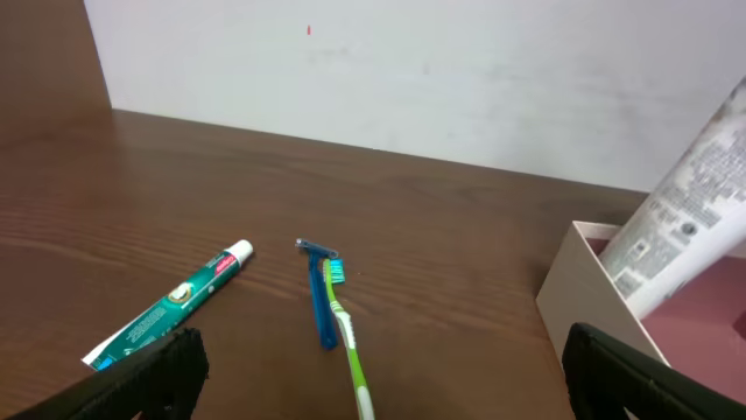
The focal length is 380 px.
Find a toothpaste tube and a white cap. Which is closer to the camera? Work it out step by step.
Toothpaste tube: at (164, 315), depth ≈ 28.2 cm
White cap: at (241, 249), depth ≈ 34.6 cm
Compare the depths: 28.2 < 34.6
Closer to the camera: toothpaste tube
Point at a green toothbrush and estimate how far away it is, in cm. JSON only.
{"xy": [332, 264], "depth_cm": 35.9}
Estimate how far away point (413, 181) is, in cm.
54.1
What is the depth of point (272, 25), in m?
0.543
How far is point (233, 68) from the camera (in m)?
0.586
